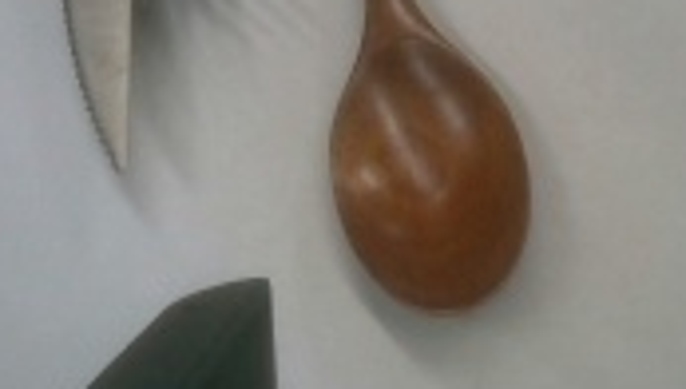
Guess how far the point at column 616, row 61 is from the lens. Answer in a sentence.

The camera is 19.5 cm from the point at column 616, row 61.

Measure the straight-line distance from the point at column 616, row 61 to the point at column 378, row 73. Answer in a sentence.

I get 5.5 cm.

When you look at this picture and think about how far things are from the camera, which would you say is nearer, the point at column 493, row 192 or the point at column 620, row 33? Answer in a sentence.

The point at column 493, row 192 is closer to the camera.

What depth would a depth sensor at the camera report for the point at column 279, row 216? Tell me briefly.

About 20.0 cm.

I'd like to know the distance between the point at column 620, row 33 and the point at column 493, row 192. Answer in a sentence.

They're about 5.7 cm apart.

From the camera, how far is the point at column 49, row 331? Tell me briefly.

Around 20.3 cm.

